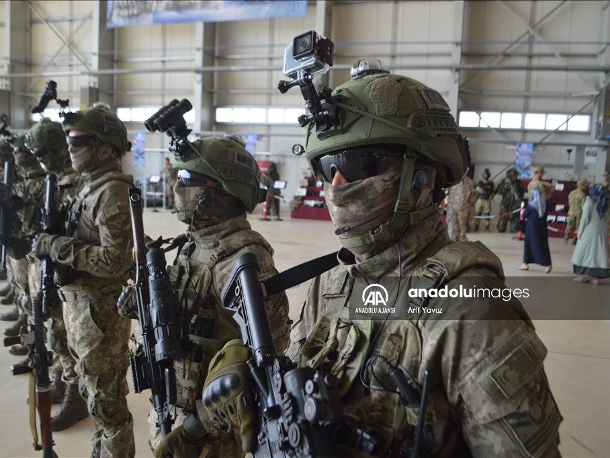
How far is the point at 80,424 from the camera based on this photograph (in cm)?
344

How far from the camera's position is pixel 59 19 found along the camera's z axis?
20464 millimetres

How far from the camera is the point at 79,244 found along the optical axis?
3.03 metres

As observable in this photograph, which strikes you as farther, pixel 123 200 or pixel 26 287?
pixel 26 287

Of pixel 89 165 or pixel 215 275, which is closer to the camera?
pixel 215 275

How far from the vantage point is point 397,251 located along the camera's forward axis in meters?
1.37

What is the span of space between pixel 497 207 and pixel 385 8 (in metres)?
8.44

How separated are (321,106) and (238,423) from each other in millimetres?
957

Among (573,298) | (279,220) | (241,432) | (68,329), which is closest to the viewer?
(241,432)

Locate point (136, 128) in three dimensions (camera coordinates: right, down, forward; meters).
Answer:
(-7.50, -4.49, 19.62)

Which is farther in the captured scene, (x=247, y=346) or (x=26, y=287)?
(x=26, y=287)

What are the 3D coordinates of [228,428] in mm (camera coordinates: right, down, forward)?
(-245, 638, 1419)

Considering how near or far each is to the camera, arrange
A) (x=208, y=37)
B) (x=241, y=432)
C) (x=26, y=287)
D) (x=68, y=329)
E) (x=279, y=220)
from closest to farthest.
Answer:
(x=241, y=432), (x=68, y=329), (x=26, y=287), (x=279, y=220), (x=208, y=37)

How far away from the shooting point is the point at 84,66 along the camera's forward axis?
20238mm

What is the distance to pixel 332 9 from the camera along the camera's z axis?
671 inches

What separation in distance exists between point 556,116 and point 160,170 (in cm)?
1572

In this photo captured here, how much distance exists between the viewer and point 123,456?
272cm

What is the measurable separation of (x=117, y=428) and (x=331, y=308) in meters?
2.07

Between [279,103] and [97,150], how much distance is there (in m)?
15.3

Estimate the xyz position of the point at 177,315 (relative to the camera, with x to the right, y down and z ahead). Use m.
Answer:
(-0.59, 0.40, 2.03)

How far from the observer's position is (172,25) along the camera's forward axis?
61.8ft

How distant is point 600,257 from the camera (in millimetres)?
7720

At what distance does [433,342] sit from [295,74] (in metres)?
0.87
